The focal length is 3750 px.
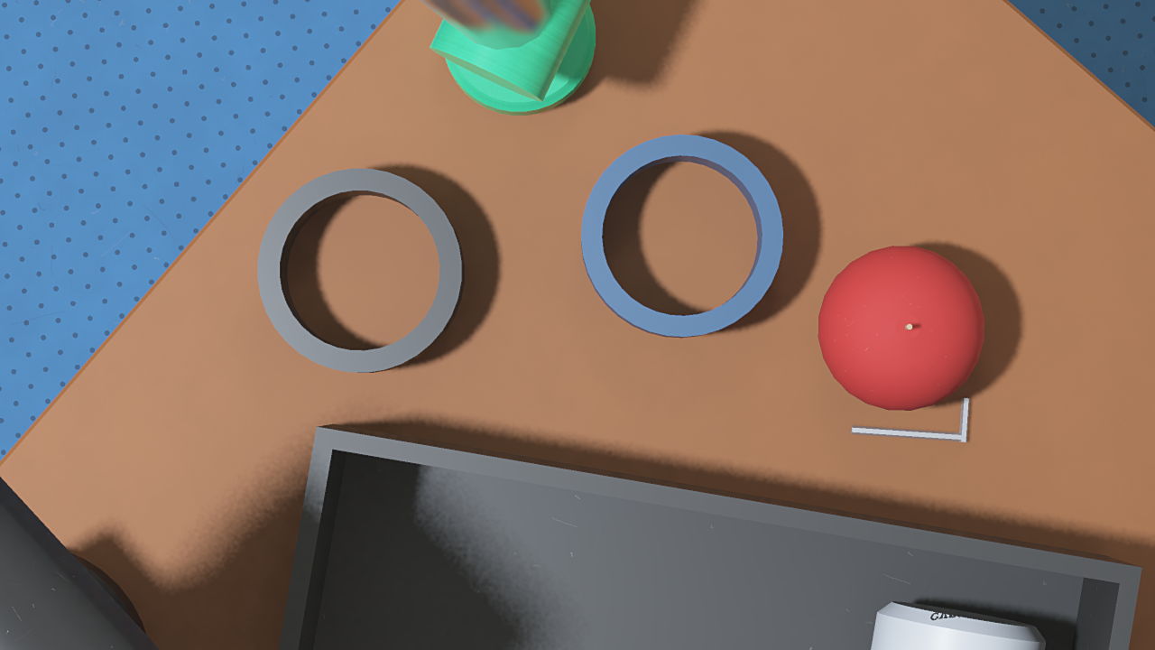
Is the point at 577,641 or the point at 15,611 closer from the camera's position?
the point at 15,611

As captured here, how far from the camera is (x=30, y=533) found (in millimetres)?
1426

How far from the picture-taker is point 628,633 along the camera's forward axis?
1816mm

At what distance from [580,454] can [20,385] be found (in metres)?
0.89

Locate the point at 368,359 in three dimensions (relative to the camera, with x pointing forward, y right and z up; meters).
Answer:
(1.773, -0.099, -0.016)

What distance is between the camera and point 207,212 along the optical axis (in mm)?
2616

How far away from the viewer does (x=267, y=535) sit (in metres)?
1.82

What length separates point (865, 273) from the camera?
5.778ft

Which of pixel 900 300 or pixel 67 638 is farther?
pixel 900 300

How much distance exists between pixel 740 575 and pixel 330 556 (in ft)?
0.65

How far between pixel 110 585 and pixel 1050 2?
3.458 ft

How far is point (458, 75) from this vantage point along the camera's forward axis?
178.9cm

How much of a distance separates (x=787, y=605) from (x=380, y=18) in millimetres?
907

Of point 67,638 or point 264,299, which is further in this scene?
point 264,299

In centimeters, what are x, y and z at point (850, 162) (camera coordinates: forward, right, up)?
(182.2, 13.3, 7.9)

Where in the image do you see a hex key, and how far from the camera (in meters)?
(920,432), 1.816 meters

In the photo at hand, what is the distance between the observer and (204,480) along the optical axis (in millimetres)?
1820

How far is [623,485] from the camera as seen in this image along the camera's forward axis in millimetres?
1700
